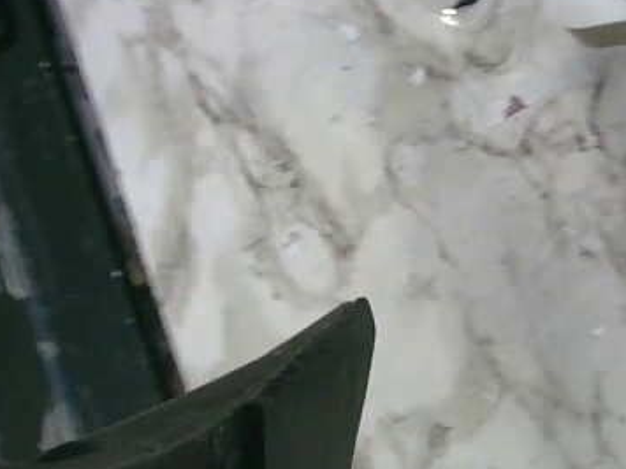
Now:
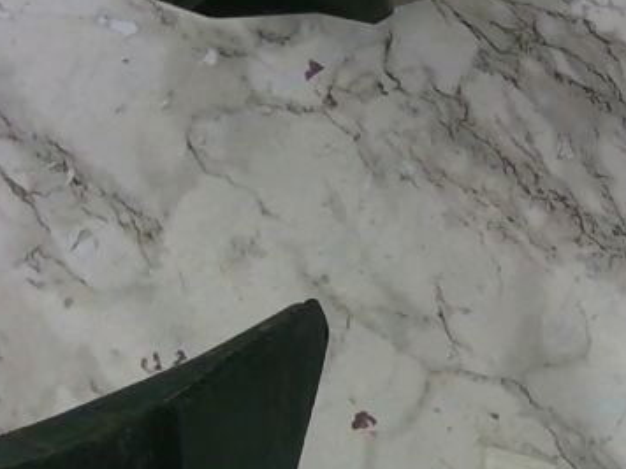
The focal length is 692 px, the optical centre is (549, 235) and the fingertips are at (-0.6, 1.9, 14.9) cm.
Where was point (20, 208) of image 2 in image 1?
[250, 198]
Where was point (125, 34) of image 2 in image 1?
[348, 39]
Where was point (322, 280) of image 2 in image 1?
[486, 341]
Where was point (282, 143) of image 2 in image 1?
[471, 184]
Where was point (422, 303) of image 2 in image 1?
[579, 396]
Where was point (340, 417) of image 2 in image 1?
out of view
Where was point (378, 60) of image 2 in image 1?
[585, 108]
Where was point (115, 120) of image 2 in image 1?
[329, 128]
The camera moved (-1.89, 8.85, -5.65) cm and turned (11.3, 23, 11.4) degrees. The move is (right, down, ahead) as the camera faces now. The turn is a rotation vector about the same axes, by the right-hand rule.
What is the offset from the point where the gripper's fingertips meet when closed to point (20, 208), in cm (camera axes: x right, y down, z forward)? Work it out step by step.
In image 1: (250, 198)
Lens distortion: small
Without the rotation = (250, 198) rotated by (-11.3, -23, -11.4) degrees = (-174, 464)
Shift in y = 464 − 208 = 256 px
Pixels from centre = 464 − 235 = 229 px
Depth = (focal length × move down − pixels from centre × move ahead) / shift = (692 × 8.85 − 229 × (-5.65)) / 256 = (6124.2 − (-1293.85)) / 256 = 7418.05 / 256 = 29.0 cm
Right of the camera ≈ -22.5 cm
Down from the camera ≈ -1.1 cm
From the fingertips = (right, down, depth) − fingertips = (-22.5, -1.1, 29.0) − (-0.6, 1.9, 14.9) = (-21.9, -3.0, 14.1) cm
Is that point where the fingertips would close? no
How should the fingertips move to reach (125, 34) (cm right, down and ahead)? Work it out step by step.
In image 1: (348, 39)
Lens distortion: small
Without the rotation = (348, 39) rotated by (-11.3, -23, -11.4) degrees = (-31, 235)
Shift in y = 235 − 34 = 201 px
Pixels from centre = 235 − 235 = 0 px
Depth = (focal length × move down − pixels from centre × move ahead) / shift = (692 × 8.85 − 0 × (-5.65)) / 201 = (6124.2 − 0) / 201 = 6124.2 / 201 = 30.5 cm
Right of the camera ≈ -19.0 cm
Down from the camera ≈ -9.0 cm
From the fingertips = (right, down, depth) − fingertips = (-19.0, -9.0, 30.5) − (-0.6, 1.9, 14.9) = (-18.4, -10.9, 15.6) cm
Is that point where the fingertips would close? no
